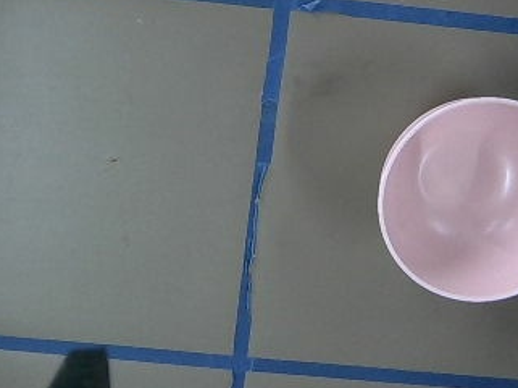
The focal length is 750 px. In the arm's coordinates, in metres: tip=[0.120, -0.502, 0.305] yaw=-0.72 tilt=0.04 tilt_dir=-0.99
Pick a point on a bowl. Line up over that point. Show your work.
Bowl: at (484, 189)
Spot straight below the gripper: (282, 128)
Gap right in the picture ≈ 0.128 m
Gap up in the picture ≈ -0.044 m
Picture right, in the arm's axes = (cos(yaw), sin(yaw)) = (cos(-0.72), sin(-0.72)) = (0.752, -0.659)
Picture up, in the arm's axes = (-sin(yaw), cos(yaw)) = (0.659, 0.752)
Move = gap right × picture right + gap up × picture up = 0.128 × (0.752, -0.659) + (-0.044) × (0.659, 0.752) = (0.067, -0.117) m
Target = tip + move = (0.120, -0.502) + (0.067, -0.117) = (0.187, -0.619) m
Distance to move = √(0.067² + (-0.117)²) = 0.135 m
Lined up to begin with (within 0.02 m)? 0.135 ≥ 0.02, so no
